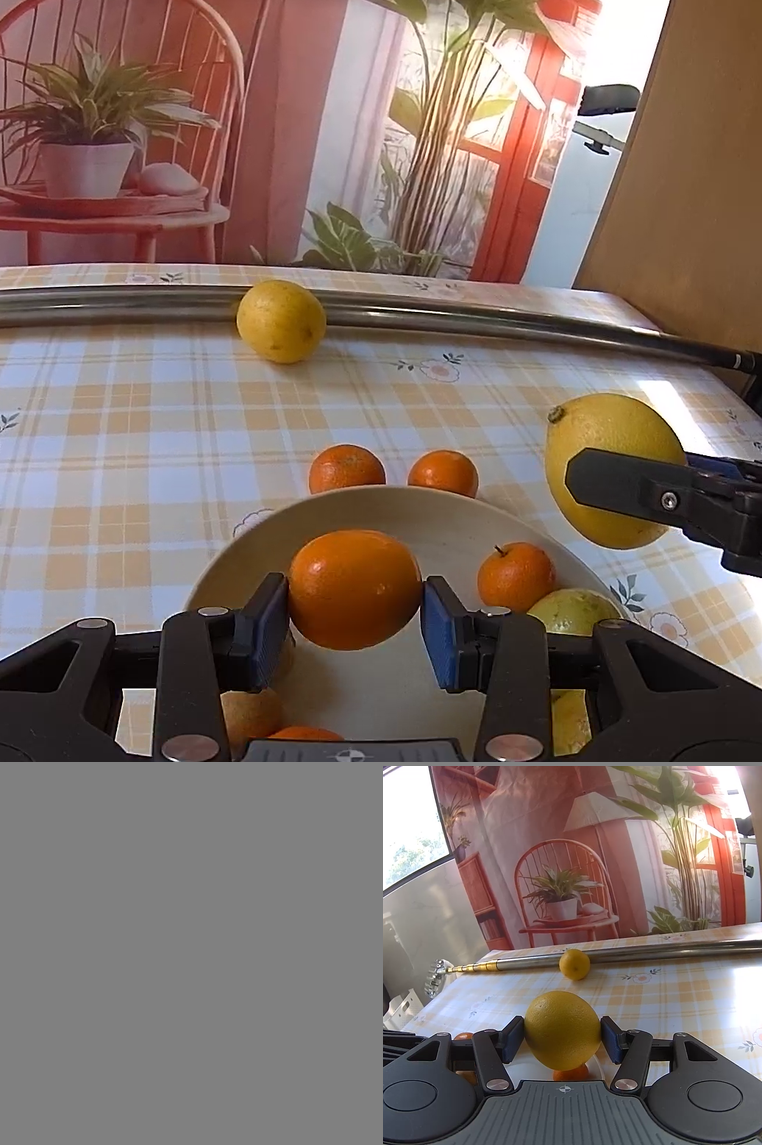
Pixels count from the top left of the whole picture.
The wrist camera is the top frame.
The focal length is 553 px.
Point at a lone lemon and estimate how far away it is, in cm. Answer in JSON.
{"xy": [282, 321], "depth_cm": 33.7}
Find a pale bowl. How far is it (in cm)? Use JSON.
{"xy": [435, 522], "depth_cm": 25.9}
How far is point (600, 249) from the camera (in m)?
0.697
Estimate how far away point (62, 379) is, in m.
0.313
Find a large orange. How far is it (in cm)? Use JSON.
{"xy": [355, 589], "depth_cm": 13.0}
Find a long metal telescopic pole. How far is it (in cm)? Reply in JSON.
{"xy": [106, 305], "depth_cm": 35.8}
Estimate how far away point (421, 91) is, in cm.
65.0
